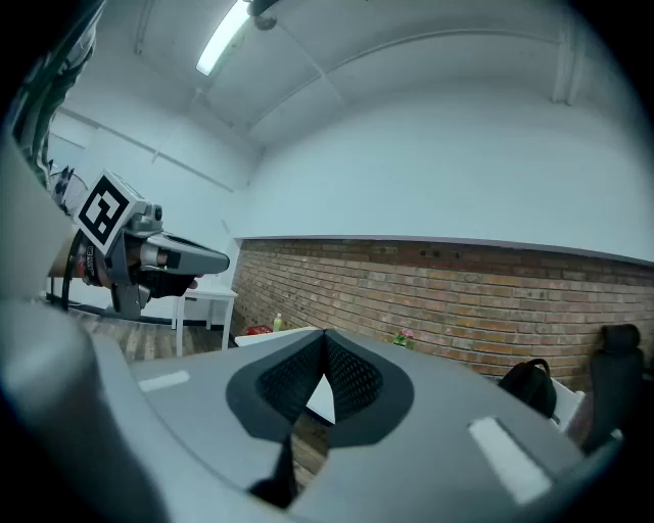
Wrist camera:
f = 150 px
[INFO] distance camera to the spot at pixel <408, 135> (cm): 85.5
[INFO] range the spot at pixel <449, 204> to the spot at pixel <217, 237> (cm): 255.4
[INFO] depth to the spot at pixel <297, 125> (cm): 182.0
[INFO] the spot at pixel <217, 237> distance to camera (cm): 193.8
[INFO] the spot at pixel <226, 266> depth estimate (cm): 17.5
